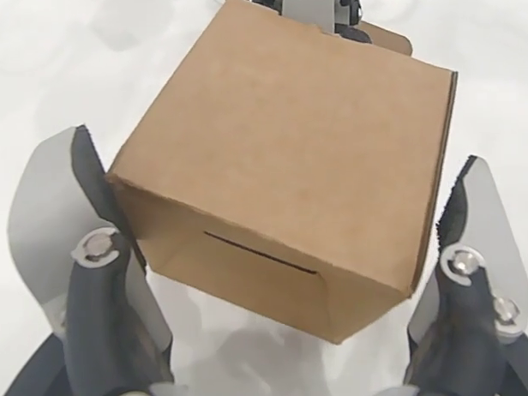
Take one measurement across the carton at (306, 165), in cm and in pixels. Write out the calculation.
Real span ≈ 8.0 cm
Edge pixels: (151, 104), (433, 216)
Span in pixels = √((433 - 151)² + (216 - 104)²) = 303 px
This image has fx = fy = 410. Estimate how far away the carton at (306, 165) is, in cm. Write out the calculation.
Distance = focal length × real span / span in pixels = 410 × 8.0 / 303 = 10.8 cm
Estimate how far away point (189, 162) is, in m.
0.103
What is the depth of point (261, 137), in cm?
11.0
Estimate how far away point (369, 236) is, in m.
0.098
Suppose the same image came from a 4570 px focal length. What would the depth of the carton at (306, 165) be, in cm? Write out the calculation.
Distance = focal length × real span / span in pixels = 4570 × 8.0 / 303 = 120.7 cm
